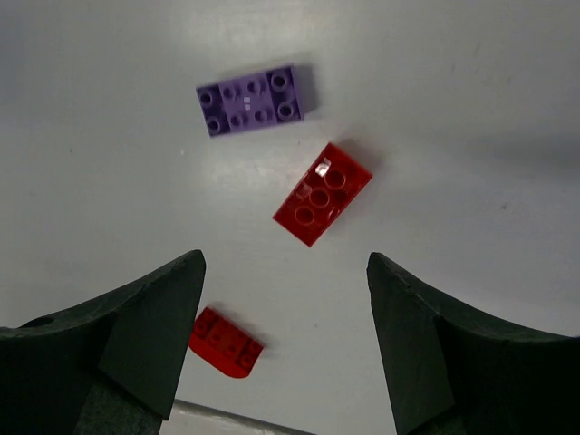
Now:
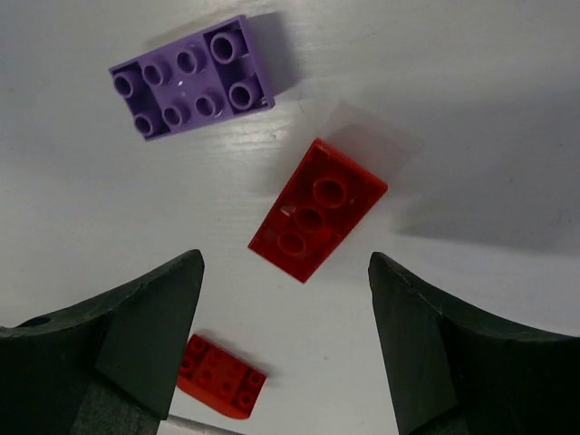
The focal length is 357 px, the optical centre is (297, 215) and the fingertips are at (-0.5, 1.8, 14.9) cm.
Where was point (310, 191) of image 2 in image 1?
[322, 177]
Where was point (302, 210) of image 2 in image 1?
[315, 191]
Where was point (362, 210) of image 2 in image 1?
[355, 191]
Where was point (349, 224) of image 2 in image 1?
[346, 201]
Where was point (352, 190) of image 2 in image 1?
[350, 177]
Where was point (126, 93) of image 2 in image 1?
[207, 104]
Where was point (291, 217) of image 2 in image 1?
[306, 195]
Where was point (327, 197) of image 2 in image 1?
[333, 181]
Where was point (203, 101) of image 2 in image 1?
[259, 113]
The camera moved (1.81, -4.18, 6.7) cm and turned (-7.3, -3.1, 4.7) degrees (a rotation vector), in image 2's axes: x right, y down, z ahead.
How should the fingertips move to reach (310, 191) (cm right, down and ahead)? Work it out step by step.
Same point in image 1: (322, 177)
Lens distortion: small
With the camera's turn undone = (322, 177) rotated by (7.3, 3.1, -4.7) degrees = (337, 127)
Disparity in y = 127 − 191 = -64 px
Pixels from centre = 127 − 215 = -88 px
Depth = (focal length × move down − pixels from centre × move ahead) ÷ disparity = (357 × (-4.18) − (-88) × 6.7) ÷ (-64) = (-1492.26 − (-589.6)) ÷ (-64) = -902.66 ÷ (-64) = 14.1 cm
Right of the camera = (x − centre x) × depth ÷ focal length = (310 − 297) × 14.1 ÷ 357 = 0.5 cm
Down from the camera = (y − centre y) × depth ÷ focal length = (191 − 215) × 14.1 ÷ 357 = -0.9 cm
Offset = (right, down, depth) − fingertips = (0.5, -0.9, 14.1) − (-0.5, 1.8, 14.9) = (1.0, -2.7, -0.8) cm
If I closed now, would that point be between the fingertips? no
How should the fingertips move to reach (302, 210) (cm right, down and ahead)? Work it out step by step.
Same point in image 1: (315, 191)
Lens distortion: small
With the camera's turn undone = (315, 191) rotated by (7.3, 3.1, -4.7) degrees = (331, 142)
Disparity in y = 142 − 210 = -68 px
Pixels from centre = 142 − 215 = -73 px
Depth = (focal length × move down − pixels from centre × move ahead) ÷ disparity = (357 × (-4.18) − (-73) × 6.7) ÷ (-68) = (-1492.26 − (-489.1)) ÷ (-68) = -1003.16 ÷ (-68) = 14.8 cm
Right of the camera = (x − centre x) × depth ÷ focal length = (302 − 297) × 14.8 ÷ 357 = 0.2 cm
Down from the camera = (y − centre y) × depth ÷ focal length = (210 − 215) × 14.8 ÷ 357 = -0.2 cm
Offset = (right, down, depth) − fingertips = (0.2, -0.2, 14.8) − (-0.5, 1.8, 14.9) = (0.7, -2.0, -0.1) cm
If I closed now, would that point be between the fingertips? maybe
